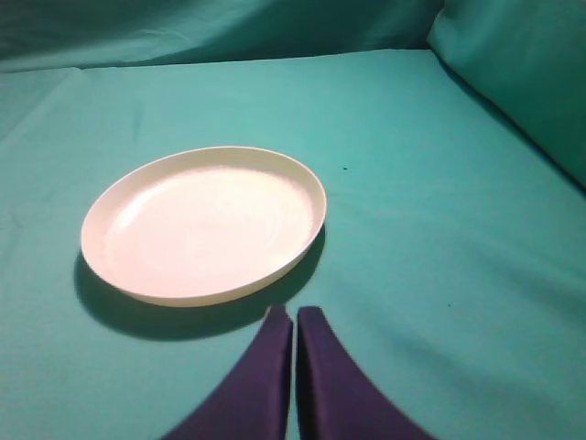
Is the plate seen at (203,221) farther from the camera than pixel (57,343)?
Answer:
Yes.
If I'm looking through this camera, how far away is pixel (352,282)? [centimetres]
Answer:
30.0 cm.
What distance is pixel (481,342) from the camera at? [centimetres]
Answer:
26.3 cm.
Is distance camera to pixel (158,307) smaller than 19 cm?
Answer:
No.
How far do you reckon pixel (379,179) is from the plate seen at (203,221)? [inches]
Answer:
5.9 in.
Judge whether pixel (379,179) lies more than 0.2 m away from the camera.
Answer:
Yes.
